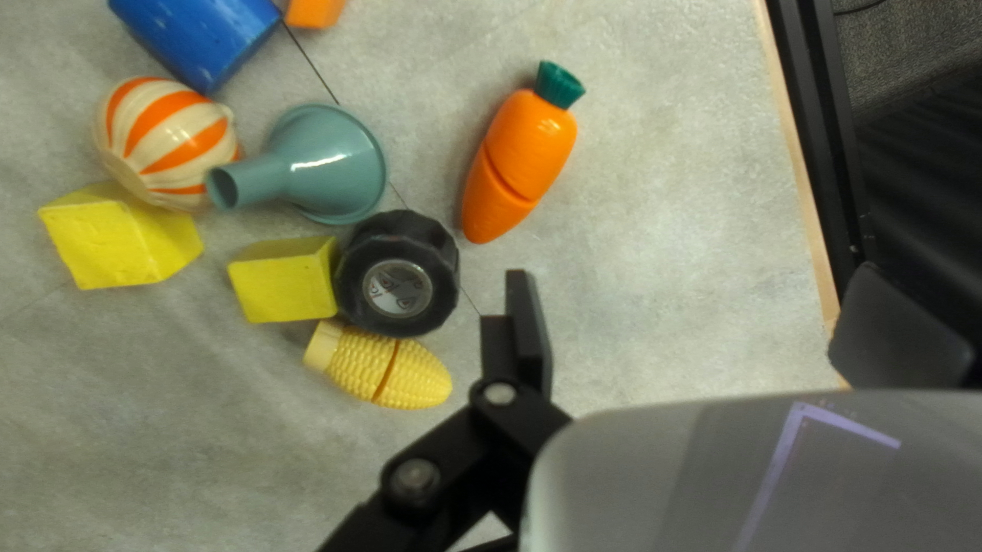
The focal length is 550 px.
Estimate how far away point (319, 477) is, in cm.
35.5
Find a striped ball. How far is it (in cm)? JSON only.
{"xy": [164, 143], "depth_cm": 19.2}
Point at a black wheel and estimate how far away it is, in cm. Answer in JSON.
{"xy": [398, 275], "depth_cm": 24.5}
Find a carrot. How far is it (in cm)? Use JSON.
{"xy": [520, 158], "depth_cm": 21.5}
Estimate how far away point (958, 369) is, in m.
0.11
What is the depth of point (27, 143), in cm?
23.8
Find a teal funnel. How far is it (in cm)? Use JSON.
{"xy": [318, 164], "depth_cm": 21.9}
